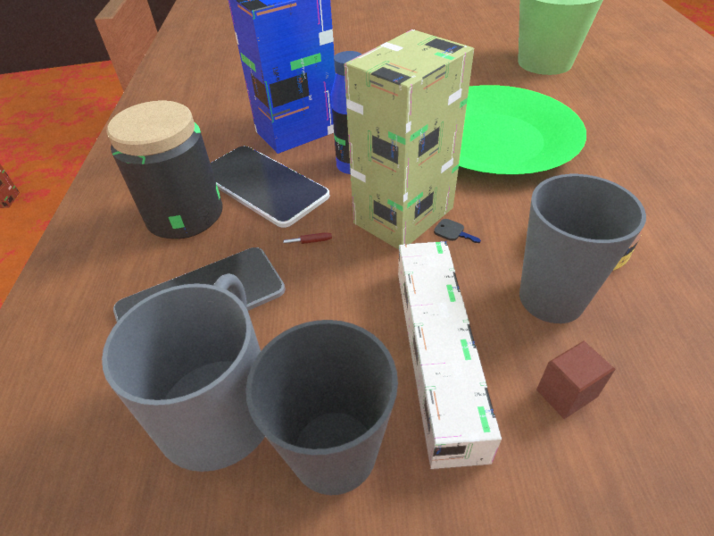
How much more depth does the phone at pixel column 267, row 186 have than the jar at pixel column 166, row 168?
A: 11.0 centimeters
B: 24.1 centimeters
A

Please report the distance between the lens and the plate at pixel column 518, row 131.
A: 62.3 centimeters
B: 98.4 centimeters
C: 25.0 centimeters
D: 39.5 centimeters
A

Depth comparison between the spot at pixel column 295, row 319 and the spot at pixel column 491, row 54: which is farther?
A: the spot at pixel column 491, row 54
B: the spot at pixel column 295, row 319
A

